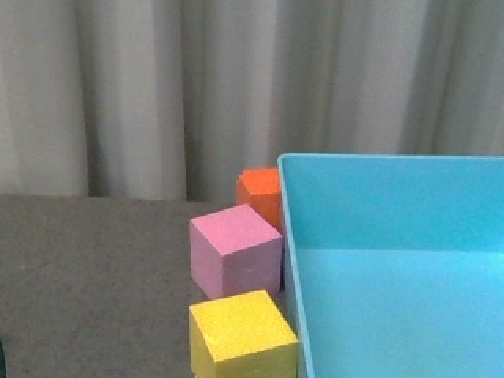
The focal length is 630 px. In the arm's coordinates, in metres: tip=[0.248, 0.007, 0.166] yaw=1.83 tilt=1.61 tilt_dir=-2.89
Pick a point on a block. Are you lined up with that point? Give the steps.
Block: pixel (244, 345)
Going straight down, the gripper lands: below the picture
Offset right in the picture ≈ 0.016 m
Offset up in the picture ≈ 0.245 m
Picture right, in the arm's axes = (cos(yaw), sin(yaw)) = (cos(1.83), sin(1.83)) = (-0.256, 0.967)
Picture up, in the arm's axes = (-sin(yaw), cos(yaw)) = (-0.967, -0.256)
Move = offset right · picture right + offset up · picture up = 0.016 · (-0.256, 0.967) + 0.245 · (-0.967, -0.256) = (-0.241, -0.047) m
Goal = tip + move = (0.248, 0.007) + (-0.241, -0.047) = (0.007, -0.040) m
Distance to move = √((-0.241)² + (-0.047)²) = 0.246 m
Lined up (within 0.02 m)? 0.246 ≥ 0.02, so no
